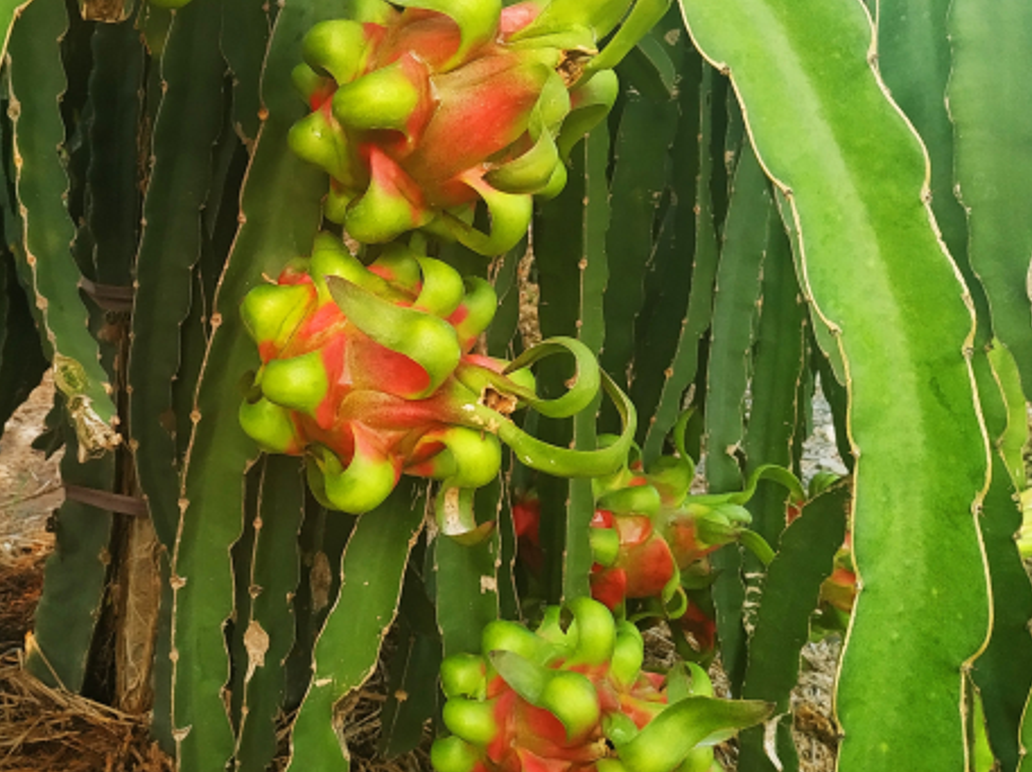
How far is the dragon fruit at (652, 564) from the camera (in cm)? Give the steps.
Endpoints: (517, 551), (773, 553)
Physical size ≈ 18.1 cm
Size in pixels = sqrt((773 - 517)^2 + (553 - 551)^2) = 256 px
Focal length ≈ 1020 px
Depth = focal length * physical size / size in pixels = 1020 * 18.1 / 256 = 72.1 cm
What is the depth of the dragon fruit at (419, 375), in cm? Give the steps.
Endpoints: (243, 299), (614, 471)
Physical size ≈ 17.9 cm
Size in pixels = sqrt((614 - 243)^2 + (471 - 299)^2) = 409 px
Depth = focal length * physical size / size in pixels = 1020 * 17.9 / 409 = 44.6 cm
